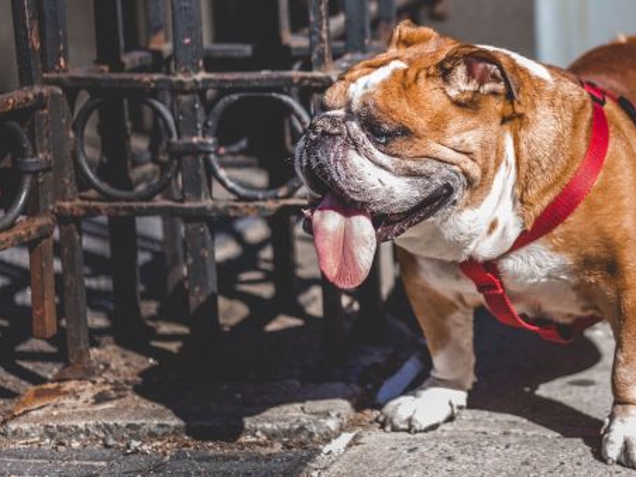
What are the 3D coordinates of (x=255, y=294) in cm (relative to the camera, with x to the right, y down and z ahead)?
(-25, 22, 537)

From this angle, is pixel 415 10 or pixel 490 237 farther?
pixel 415 10

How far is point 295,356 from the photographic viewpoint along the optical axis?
15.3 feet

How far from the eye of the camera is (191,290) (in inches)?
173

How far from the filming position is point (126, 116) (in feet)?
15.2

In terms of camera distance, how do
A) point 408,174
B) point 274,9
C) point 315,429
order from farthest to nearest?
point 274,9 → point 315,429 → point 408,174

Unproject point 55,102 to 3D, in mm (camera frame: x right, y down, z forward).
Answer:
(-821, -426, 4234)

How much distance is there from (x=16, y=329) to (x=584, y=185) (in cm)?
228

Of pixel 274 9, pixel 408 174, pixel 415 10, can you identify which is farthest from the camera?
pixel 415 10

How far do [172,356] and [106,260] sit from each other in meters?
1.21

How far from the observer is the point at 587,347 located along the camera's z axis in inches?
188

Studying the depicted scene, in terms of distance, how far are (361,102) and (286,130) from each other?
5.54 ft

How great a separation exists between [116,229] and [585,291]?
5.60 feet

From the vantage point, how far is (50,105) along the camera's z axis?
4.22m

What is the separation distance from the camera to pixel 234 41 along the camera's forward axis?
744 cm

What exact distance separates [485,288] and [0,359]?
179cm

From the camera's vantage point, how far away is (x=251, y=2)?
6757 millimetres

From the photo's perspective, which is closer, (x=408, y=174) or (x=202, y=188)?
(x=408, y=174)

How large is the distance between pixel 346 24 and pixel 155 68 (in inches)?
33.1

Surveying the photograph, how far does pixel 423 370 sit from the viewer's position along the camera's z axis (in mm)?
4617

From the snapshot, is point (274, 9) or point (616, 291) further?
point (274, 9)

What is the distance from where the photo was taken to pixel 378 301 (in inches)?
187

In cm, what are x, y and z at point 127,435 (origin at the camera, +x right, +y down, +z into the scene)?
(-57, 59, 408)
